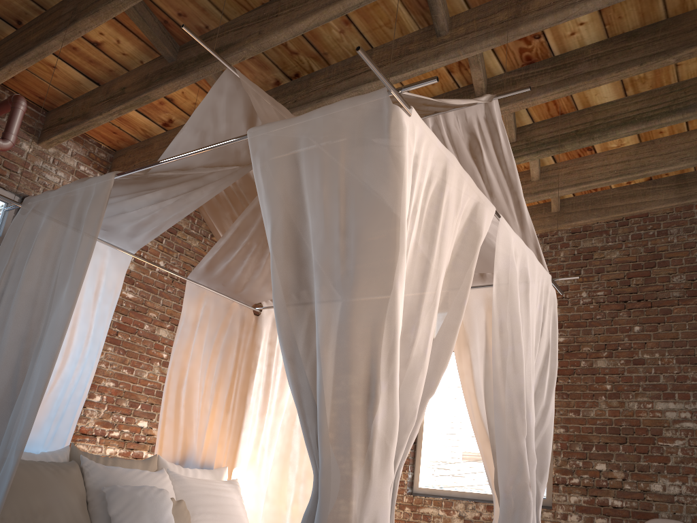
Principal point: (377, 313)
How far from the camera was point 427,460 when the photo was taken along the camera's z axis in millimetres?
5430

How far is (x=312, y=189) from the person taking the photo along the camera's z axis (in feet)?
6.61

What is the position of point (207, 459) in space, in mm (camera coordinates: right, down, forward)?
(-1141, 976, 4018)

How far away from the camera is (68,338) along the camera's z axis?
3259 millimetres

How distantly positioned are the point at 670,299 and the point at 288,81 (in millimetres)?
3297

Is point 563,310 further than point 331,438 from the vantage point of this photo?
Yes

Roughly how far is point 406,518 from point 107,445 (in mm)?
2570

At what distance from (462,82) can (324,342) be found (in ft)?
9.29

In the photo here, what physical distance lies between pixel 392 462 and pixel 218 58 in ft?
6.49

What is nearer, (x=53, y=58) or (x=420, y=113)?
(x=420, y=113)

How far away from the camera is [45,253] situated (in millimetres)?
2737

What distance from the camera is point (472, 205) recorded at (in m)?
2.44

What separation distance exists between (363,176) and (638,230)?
3774 millimetres

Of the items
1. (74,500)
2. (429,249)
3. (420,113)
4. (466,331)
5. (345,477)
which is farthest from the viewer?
(466,331)

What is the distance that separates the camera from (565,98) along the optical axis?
4.08 m

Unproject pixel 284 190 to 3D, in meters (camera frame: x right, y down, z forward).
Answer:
(-0.33, -0.43, 2.09)

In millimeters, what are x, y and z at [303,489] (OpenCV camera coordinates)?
(-475, 1131, 3865)

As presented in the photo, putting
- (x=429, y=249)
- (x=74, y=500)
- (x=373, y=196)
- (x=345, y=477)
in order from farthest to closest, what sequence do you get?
(x=74, y=500) → (x=429, y=249) → (x=373, y=196) → (x=345, y=477)

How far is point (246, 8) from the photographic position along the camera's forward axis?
350 cm

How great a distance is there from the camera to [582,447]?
15.3 feet

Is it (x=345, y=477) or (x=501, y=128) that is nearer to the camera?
(x=345, y=477)

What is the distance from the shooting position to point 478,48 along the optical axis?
3336 mm

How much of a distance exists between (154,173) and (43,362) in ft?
3.31
